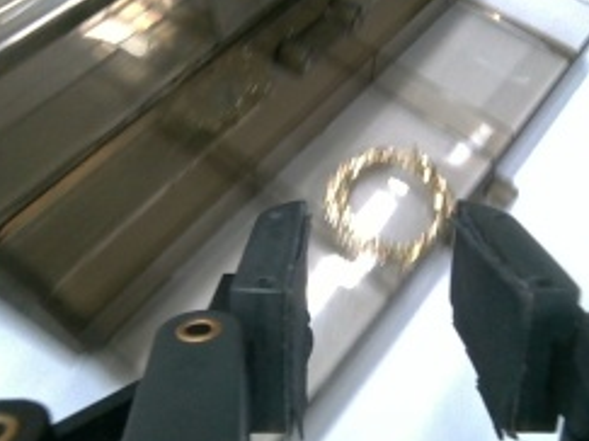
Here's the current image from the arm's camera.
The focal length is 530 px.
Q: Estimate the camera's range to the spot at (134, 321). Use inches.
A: Roughly 6.9 in
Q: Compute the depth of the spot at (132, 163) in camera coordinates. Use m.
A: Roughly 0.137 m
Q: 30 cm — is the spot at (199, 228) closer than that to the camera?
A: Yes
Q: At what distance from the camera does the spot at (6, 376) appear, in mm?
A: Roughly 168 mm
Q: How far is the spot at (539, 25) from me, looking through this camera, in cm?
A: Roughly 23.6 cm
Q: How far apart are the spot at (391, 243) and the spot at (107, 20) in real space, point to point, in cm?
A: Roughly 11.5 cm
